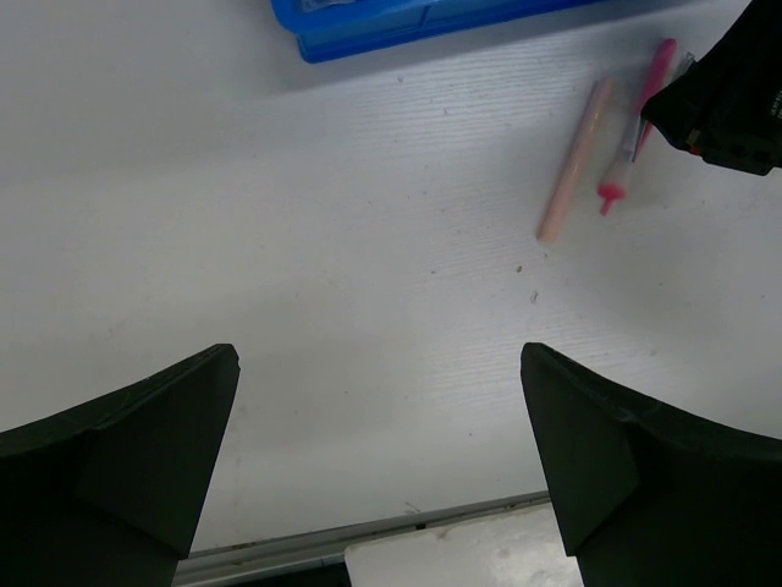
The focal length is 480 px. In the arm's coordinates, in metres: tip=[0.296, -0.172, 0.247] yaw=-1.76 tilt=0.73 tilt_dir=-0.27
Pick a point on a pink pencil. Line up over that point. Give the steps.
Pink pencil: pixel (635, 122)
Going straight down, the gripper lands at: (367, 272)
Offset right in the image: about 0.211 m
Offset up in the image: about 0.114 m
Image right, in the arm's axes = (cos(yaw), sin(yaw)) = (cos(-1.76), sin(-1.76)) = (-0.188, -0.982)
Image up, in the arm's axes = (-sin(yaw), cos(yaw)) = (0.982, -0.188)
Move = offset right * image right + offset up * image up = 0.211 * (-0.188, -0.982) + 0.114 * (0.982, -0.188) = (0.072, -0.229) m
New position = tip + move = (0.296, -0.172) + (0.072, -0.229) = (0.368, -0.401) m
Length of the move = sqrt(0.072^2 + (-0.229)^2) = 0.240 m
Lined up already (within 0.02 m)? 0.240 >= 0.02, so no
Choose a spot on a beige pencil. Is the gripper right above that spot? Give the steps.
Beige pencil: pixel (574, 159)
Going straight down, the gripper lands at: (367, 272)
Offset right in the image: about 0.165 m
Offset up in the image: about 0.087 m
Image right, in the arm's axes = (cos(yaw), sin(yaw)) = (cos(-1.76), sin(-1.76)) = (-0.188, -0.982)
Image up, in the arm's axes = (-sin(yaw), cos(yaw)) = (0.982, -0.188)
Move = offset right * image right + offset up * image up = 0.165 * (-0.188, -0.982) + 0.087 * (0.982, -0.188) = (0.054, -0.178) m
New position = tip + move = (0.296, -0.172) + (0.054, -0.178) = (0.350, -0.350) m
Length of the move = sqrt(0.054^2 + (-0.178)^2) = 0.186 m
Lined up (within 0.02 m)? 0.186 >= 0.02, so no
